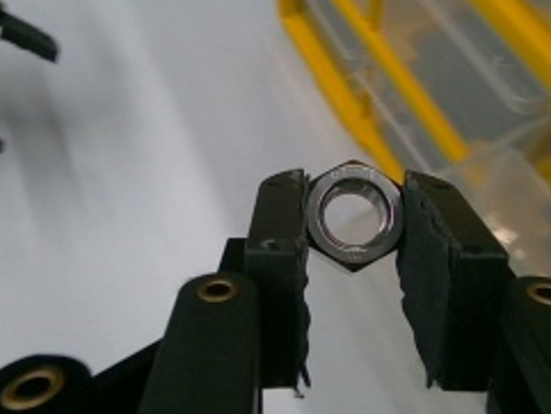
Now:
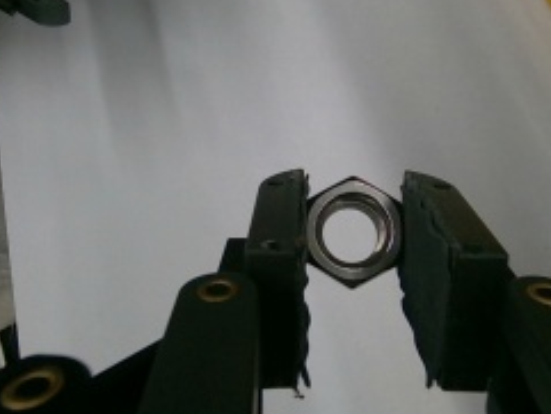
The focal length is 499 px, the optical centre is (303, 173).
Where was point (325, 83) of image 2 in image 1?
[190, 174]
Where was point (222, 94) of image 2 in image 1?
[118, 188]
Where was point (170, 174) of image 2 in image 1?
[83, 249]
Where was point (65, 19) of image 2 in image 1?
[0, 150]
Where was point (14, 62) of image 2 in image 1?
out of view
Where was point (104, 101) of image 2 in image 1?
[28, 200]
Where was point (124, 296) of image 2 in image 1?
[54, 339]
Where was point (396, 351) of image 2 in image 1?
hidden
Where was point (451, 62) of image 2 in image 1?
[272, 153]
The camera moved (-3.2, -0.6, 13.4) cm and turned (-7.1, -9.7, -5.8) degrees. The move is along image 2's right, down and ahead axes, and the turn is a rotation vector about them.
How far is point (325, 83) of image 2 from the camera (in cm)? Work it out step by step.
In image 1: (190, 174)
Lens distortion: small
Without the rotation = (190, 174) rotated by (7.1, 9.7, 5.8) degrees = (279, 105)
Parallax in x = 279 - 325 = -46 px
Pixels from centre = 279 - 303 = -24 px
Depth = (focal length * move right - pixels from centre * move ahead) / parallax = (499 * (-3.2) - (-24) * 13.4) / (-46) = (-1596.8 - (-321.6)) / (-46) = -1275.2 / (-46) = 27.7 cm
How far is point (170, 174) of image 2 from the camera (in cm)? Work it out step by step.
In image 1: (83, 249)
Lens distortion: small
Without the rotation = (83, 249) rotated by (7.1, 9.7, 5.8) degrees = (176, 167)
Parallax in y = 167 - 174 = -7 px, too small to triangulate
Depth ~ 27.0 cm
